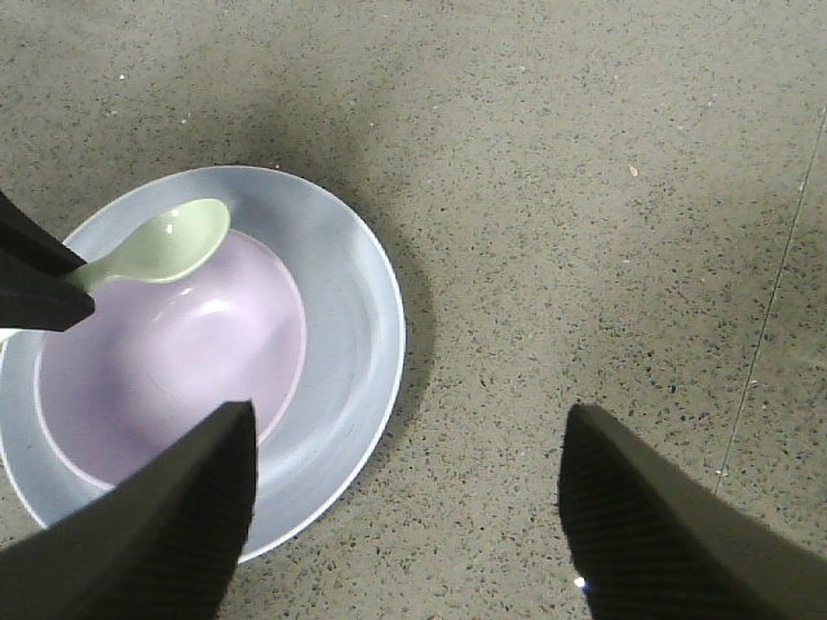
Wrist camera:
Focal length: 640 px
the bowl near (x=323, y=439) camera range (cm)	33.1
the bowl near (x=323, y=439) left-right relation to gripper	left
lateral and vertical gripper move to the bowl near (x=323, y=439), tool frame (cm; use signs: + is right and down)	(-4.5, 11.9)
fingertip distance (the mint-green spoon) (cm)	19.8
